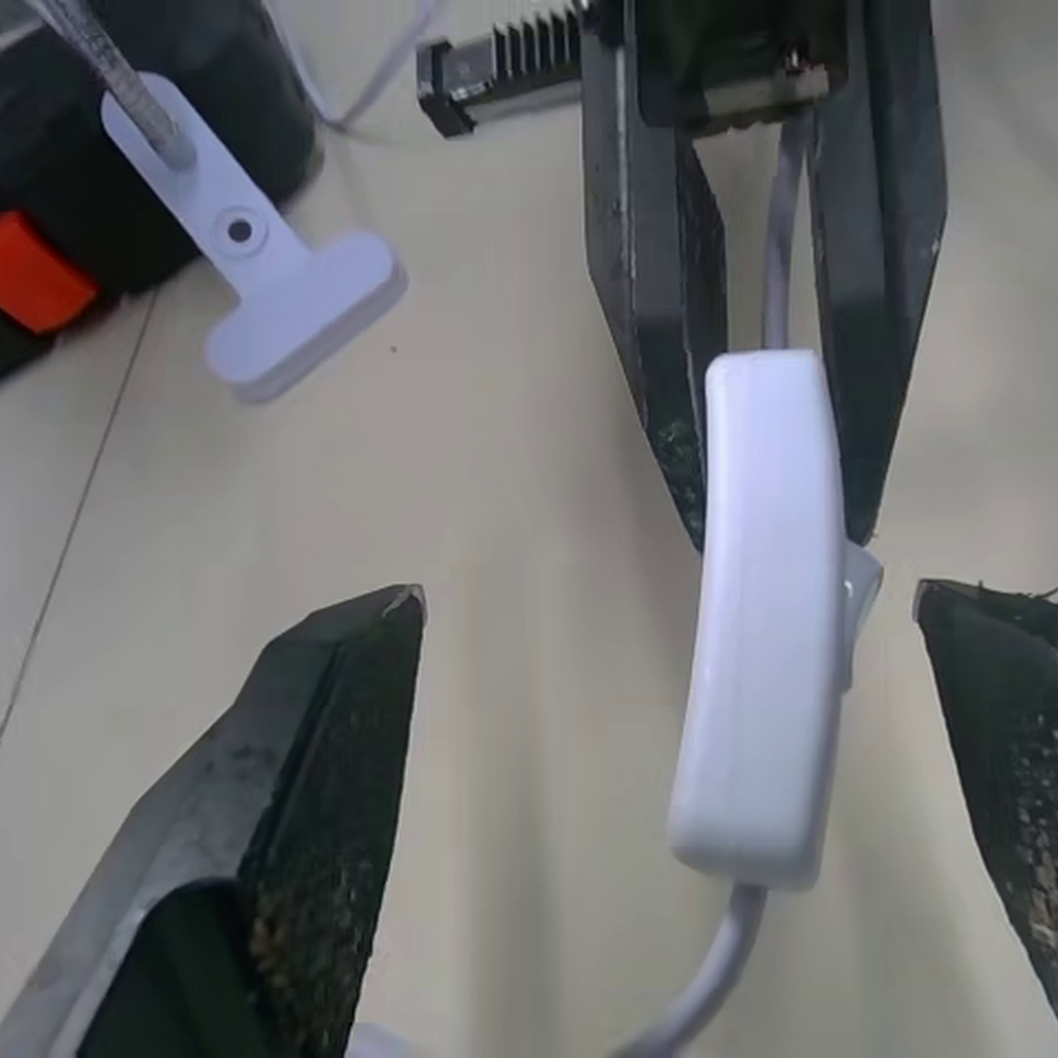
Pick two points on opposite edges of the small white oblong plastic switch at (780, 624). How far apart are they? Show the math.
True size ≈ 5.3 cm
Endpoints: (759, 883), (803, 351)
Size in the image = √((803 - 759)² + (883 - 351)²) = 534 px
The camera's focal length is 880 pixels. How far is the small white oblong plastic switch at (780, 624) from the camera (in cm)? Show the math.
Distance = focal length · true size / size in the image = 880 · 5.3 / 534 = 8.7 cm
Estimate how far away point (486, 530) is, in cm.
25.4
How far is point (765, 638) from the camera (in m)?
0.08
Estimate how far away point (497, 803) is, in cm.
21.0
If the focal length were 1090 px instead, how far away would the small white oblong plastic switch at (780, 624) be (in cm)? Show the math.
Distance = focal length · true size / size in the image = 1090 · 5.3 / 534 = 10.8 cm
